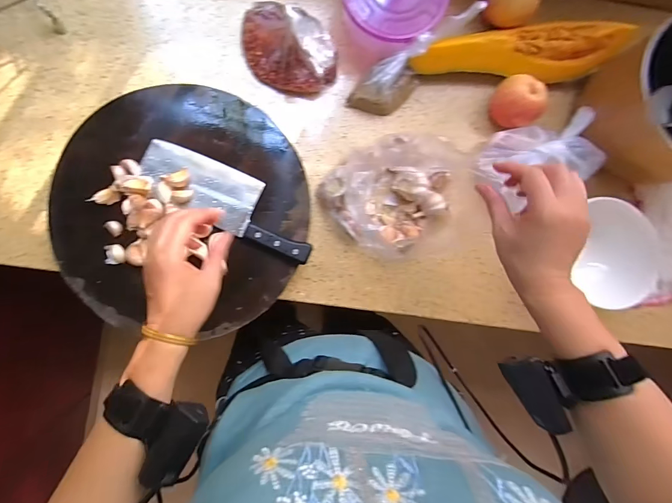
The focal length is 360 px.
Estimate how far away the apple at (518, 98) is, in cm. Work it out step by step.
Edge pixels: (488, 102), (547, 102)
True size ≈ 9.5 cm
Size in the image = 547 - 488 = 59 px
Distance = focal length · true size / size in the image = 360 · 9.5 / 59 = 58.0 cm
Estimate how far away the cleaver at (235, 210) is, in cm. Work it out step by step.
Edge pixels: (140, 168), (310, 244)
True size ≈ 26.8 cm
Size in the image = √((310 - 140)² + (244 - 168)²) = 186 px
Distance = focal length · true size / size in the image = 360 · 26.8 / 186 = 51.9 cm
